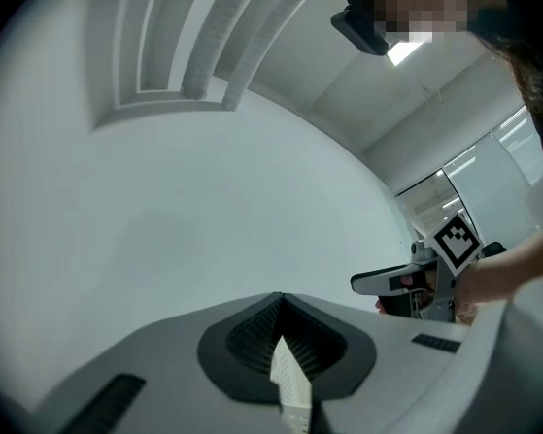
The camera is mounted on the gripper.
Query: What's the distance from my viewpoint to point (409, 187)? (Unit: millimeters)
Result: 1909
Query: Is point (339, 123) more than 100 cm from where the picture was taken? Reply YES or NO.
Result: YES
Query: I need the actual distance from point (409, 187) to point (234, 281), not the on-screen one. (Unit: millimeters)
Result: 2996
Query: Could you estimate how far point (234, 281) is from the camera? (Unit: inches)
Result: 14.0
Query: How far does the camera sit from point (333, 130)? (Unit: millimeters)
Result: 2186
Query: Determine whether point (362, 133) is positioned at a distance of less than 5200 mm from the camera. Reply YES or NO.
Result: YES
